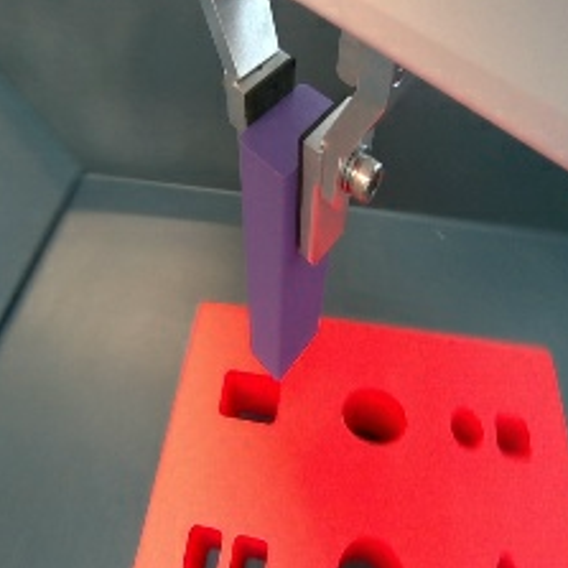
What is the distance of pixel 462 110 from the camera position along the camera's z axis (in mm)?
325

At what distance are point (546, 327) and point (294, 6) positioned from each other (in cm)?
27.4

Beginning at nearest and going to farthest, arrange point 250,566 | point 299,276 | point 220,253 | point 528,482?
point 299,276 < point 528,482 < point 250,566 < point 220,253

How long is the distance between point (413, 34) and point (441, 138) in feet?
0.96

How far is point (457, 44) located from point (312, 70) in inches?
11.14

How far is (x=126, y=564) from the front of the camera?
24.7cm

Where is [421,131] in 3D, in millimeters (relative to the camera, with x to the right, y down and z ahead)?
(115, -96, 338)

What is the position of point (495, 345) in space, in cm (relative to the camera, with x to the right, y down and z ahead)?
(13.4, 2.9, 25.5)

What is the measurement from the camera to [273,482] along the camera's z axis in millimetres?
220

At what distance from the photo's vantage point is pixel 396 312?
0.33 m

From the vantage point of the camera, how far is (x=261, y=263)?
15.8 centimetres

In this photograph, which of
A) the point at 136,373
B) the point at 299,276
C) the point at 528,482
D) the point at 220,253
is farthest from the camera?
the point at 220,253

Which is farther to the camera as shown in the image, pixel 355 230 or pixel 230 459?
pixel 355 230

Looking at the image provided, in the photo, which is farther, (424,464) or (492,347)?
(492,347)

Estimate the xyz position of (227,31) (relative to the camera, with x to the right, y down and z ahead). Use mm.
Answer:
(-17, -57, 119)

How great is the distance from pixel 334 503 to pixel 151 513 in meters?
0.10

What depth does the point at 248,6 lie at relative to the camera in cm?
12.2

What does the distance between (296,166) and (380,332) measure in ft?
0.51

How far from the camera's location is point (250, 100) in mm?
130

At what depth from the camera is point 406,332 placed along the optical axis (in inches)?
10.31

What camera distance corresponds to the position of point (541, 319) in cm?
32.0

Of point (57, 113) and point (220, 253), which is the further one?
point (57, 113)

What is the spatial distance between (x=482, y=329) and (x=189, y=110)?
288 mm
